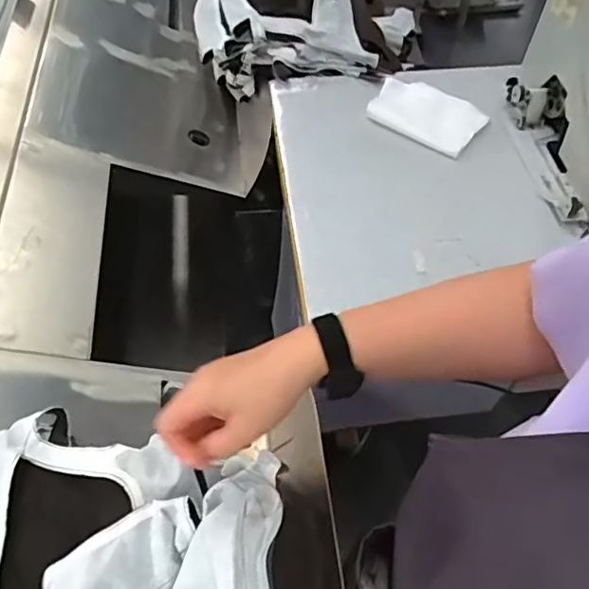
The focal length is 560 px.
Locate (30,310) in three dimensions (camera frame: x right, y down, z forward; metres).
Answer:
(-0.323, 0.020, 0.675)

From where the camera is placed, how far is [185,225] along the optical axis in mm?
1310

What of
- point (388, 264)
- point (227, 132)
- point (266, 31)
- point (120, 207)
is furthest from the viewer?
point (120, 207)

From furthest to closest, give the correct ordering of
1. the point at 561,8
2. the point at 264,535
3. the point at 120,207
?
1. the point at 120,207
2. the point at 561,8
3. the point at 264,535

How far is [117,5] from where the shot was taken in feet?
3.675

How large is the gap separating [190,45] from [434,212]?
677mm

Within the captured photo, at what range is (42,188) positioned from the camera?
0.793 meters

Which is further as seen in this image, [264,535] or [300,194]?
[300,194]

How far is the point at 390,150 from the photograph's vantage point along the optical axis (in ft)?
2.926

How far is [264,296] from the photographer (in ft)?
4.620

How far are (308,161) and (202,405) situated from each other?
1.738 ft

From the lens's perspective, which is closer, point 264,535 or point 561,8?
point 264,535

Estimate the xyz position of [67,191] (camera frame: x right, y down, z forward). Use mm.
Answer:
(-330, -151, 807)

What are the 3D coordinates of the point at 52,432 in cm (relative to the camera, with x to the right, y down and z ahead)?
(-23.3, 13.3, 52.9)

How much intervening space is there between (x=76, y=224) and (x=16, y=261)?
0.117 meters

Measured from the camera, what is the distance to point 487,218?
792 mm

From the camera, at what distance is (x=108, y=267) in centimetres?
126.2

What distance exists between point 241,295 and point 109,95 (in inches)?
22.33

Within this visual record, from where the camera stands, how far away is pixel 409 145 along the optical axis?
0.889 m

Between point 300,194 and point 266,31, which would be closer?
point 300,194

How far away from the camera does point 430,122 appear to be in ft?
2.970

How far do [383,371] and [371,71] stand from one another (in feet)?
2.367

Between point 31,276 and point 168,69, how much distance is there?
557 millimetres
